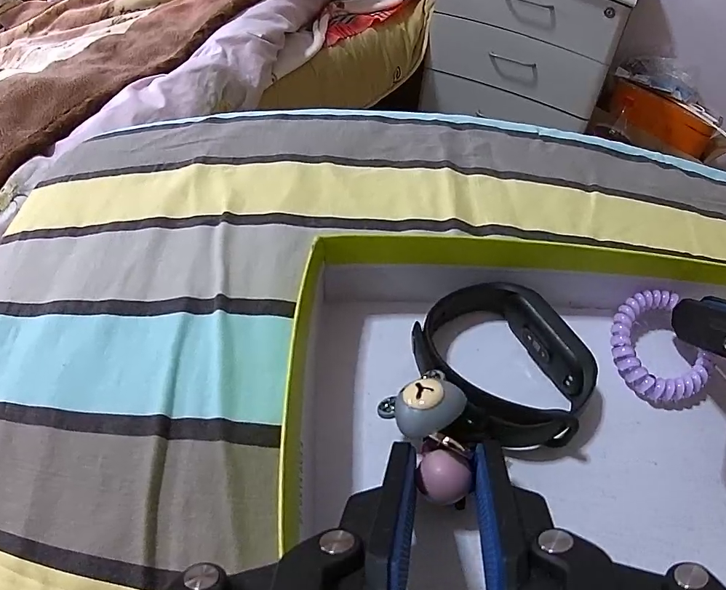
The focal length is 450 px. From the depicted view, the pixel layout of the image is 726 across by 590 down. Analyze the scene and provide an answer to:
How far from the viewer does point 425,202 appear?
220 millimetres

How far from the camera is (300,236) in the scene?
0.657ft

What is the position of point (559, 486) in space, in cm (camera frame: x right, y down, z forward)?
(6.2, 6.2, 12.6)

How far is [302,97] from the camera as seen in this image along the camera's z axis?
0.684m

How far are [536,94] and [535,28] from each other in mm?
154

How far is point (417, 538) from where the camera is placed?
11.6cm

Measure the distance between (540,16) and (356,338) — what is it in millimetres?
862

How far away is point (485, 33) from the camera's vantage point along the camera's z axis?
0.797 metres

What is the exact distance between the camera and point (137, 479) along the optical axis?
5.01 inches

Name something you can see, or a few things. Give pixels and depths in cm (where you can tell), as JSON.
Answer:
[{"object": "cloth", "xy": [159, 291], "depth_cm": 17.9}, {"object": "black wristband", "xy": [516, 349], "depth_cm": 16.0}, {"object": "purple coil hair tie", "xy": [654, 349]}, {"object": "bear charm", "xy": [428, 407], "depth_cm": 11.6}]

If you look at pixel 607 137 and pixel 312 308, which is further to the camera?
pixel 607 137

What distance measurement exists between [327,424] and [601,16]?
2.934 ft

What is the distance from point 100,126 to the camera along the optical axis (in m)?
0.387

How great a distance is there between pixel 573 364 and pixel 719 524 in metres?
0.089

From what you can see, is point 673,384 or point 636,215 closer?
point 673,384

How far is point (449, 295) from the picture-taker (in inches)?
6.26

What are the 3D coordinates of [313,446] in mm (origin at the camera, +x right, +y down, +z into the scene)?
(-16, 45, 130)

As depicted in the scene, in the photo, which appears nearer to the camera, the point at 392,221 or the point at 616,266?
the point at 616,266
